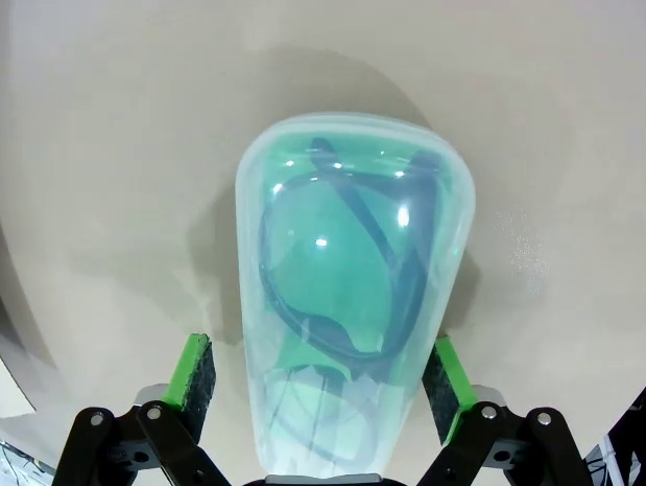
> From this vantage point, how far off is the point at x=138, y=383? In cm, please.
~18.1 cm.
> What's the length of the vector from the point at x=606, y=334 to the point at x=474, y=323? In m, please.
~0.072 m.
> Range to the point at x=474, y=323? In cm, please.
~13.8 cm.
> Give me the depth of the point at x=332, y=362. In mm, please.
~122 mm.
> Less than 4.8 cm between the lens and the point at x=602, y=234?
No.
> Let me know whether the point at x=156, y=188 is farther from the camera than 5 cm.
Yes.
